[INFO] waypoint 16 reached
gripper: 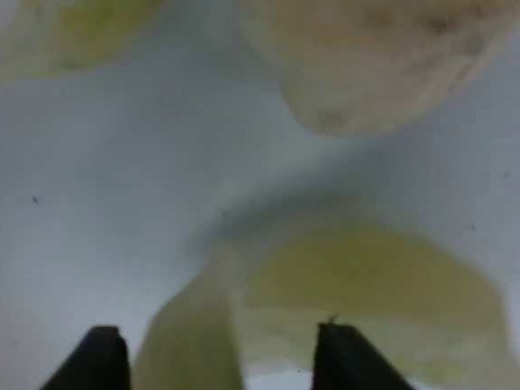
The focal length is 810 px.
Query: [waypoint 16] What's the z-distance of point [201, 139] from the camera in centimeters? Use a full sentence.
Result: From where the picture was taken, point [201, 139] is about 14.6 centimeters away.
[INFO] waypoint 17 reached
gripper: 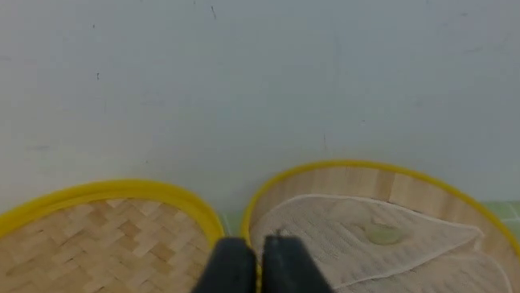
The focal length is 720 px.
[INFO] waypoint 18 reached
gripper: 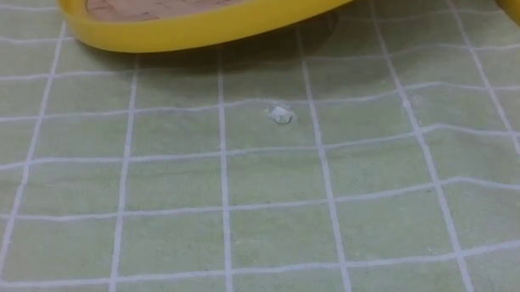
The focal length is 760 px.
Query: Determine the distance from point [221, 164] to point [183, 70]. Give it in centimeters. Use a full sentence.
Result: Going straight from point [221, 164] to point [183, 70] covers 8.9 centimeters.
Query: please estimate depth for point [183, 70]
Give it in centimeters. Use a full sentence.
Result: The distance from the camera to point [183, 70] comes out to 43.6 centimeters.
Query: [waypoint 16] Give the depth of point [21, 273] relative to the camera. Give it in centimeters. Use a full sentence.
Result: Point [21, 273] lies at roughly 14.5 centimeters from the camera.
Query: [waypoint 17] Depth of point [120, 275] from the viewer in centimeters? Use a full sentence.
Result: The picture puts point [120, 275] at a depth of 63.0 centimeters.
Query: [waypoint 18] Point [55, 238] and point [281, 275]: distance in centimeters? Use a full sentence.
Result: distance from point [55, 238] to point [281, 275] is roughly 10.1 centimeters
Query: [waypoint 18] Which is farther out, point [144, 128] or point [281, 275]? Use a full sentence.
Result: When point [144, 128] and point [281, 275] are compared by camera distance, the farther is point [144, 128].
